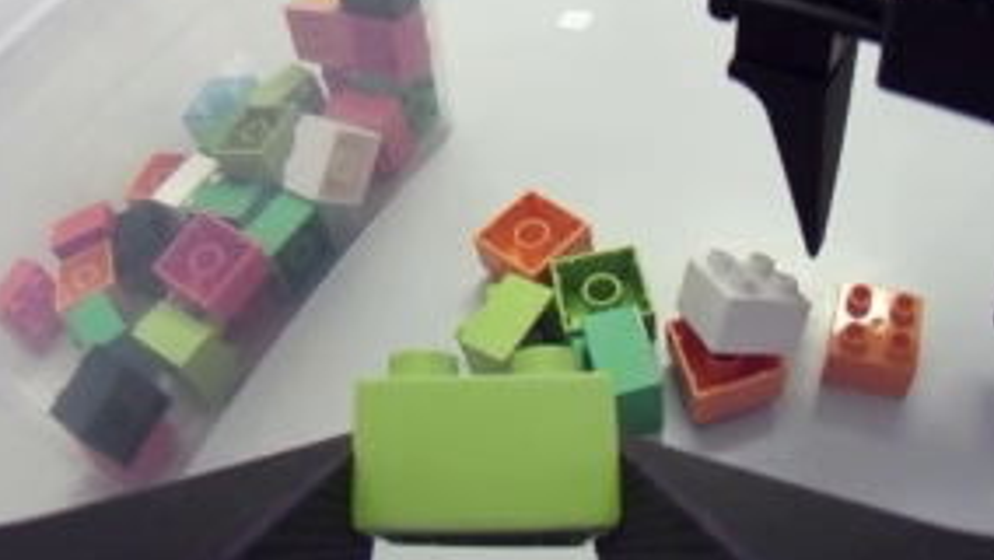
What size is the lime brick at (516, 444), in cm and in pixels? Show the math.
Actual size ~ 3.4 cm
Endpoints: (355, 444), (614, 444)
Size in the image = 614 - 355 = 259 px
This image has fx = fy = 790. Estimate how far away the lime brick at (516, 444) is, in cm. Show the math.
Depth = focal length * actual size / size in the image = 790 * 3.4 / 259 = 10.4 cm
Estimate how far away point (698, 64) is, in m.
0.375
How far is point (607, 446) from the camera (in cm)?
9.9
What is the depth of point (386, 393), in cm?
10.4
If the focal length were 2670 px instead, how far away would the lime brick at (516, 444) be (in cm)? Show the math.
Depth = focal length * actual size / size in the image = 2670 * 3.4 / 259 = 35.1 cm
